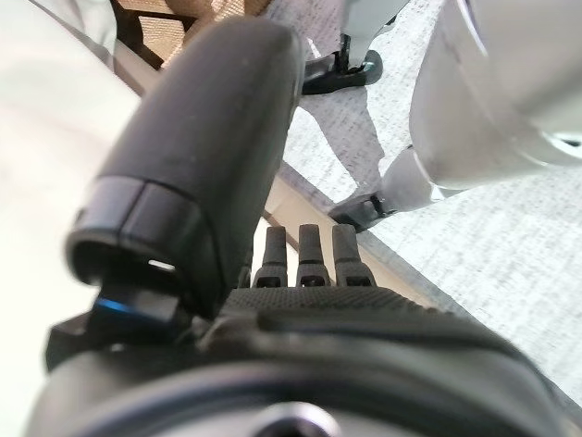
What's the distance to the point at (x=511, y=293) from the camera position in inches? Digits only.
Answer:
22.1
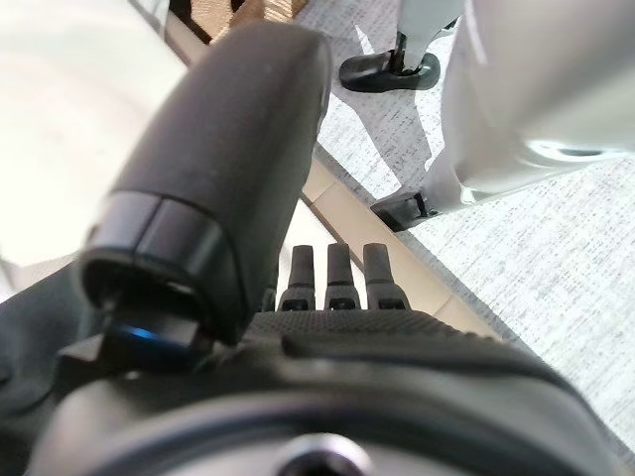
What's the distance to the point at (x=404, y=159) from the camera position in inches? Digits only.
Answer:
23.8
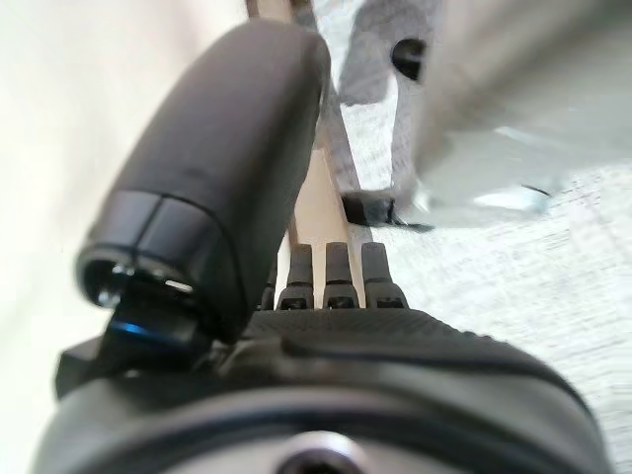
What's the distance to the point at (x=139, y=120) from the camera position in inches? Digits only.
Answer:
11.5
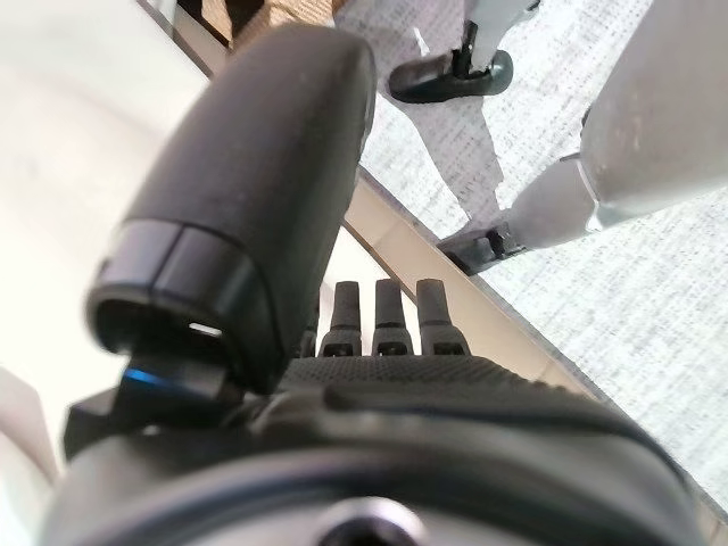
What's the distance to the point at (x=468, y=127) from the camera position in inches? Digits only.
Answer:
22.6
